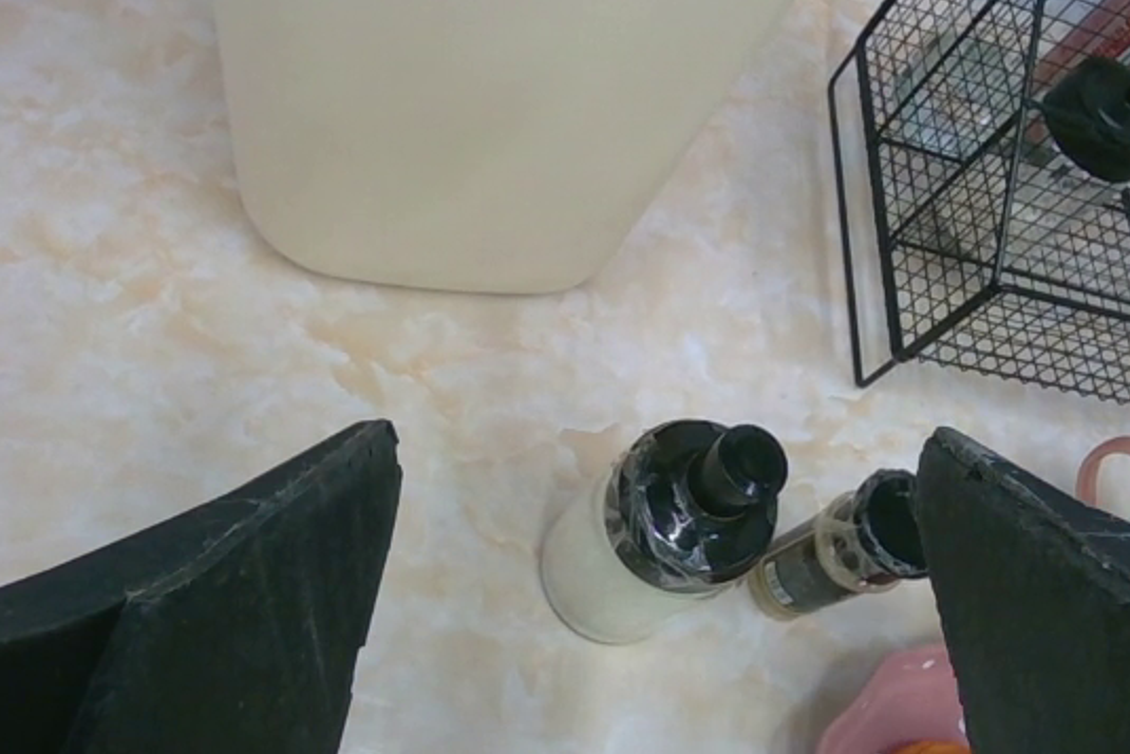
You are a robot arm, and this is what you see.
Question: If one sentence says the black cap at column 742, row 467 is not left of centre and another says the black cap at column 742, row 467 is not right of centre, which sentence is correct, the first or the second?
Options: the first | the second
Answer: the first

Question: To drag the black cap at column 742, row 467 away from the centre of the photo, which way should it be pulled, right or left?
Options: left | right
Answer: right

